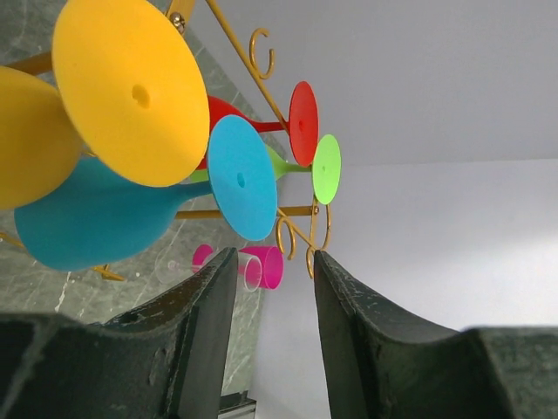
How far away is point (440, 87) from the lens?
69.4 cm

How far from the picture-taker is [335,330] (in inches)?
3.80

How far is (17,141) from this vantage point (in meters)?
0.156

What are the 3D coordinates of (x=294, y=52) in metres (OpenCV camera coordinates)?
(0.032, -0.320, 0.683)

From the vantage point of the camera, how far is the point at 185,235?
66.6 centimetres

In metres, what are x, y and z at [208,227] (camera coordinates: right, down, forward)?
(-0.150, 0.034, 0.737)

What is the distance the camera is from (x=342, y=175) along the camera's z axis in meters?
1.070

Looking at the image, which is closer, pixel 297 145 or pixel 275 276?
pixel 297 145

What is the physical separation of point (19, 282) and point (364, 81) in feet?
2.257

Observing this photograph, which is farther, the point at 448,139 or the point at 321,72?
the point at 448,139

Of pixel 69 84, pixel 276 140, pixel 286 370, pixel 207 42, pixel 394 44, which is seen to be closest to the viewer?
pixel 69 84

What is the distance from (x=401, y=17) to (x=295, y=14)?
0.181 metres

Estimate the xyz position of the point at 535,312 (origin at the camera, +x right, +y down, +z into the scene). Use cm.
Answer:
(57.9, 22.7, 75.7)

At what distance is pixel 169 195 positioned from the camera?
219 mm

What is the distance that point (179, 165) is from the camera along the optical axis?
147 mm

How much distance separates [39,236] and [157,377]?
221 mm

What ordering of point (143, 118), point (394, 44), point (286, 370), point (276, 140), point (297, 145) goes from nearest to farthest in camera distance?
point (143, 118), point (297, 145), point (394, 44), point (286, 370), point (276, 140)

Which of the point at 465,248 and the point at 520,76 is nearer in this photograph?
the point at 520,76

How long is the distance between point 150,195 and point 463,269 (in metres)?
0.841

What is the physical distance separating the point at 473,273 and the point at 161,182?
0.886 metres

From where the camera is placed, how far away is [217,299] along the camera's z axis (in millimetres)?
102

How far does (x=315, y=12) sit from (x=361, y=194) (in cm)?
55.4

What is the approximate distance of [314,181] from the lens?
34.2cm
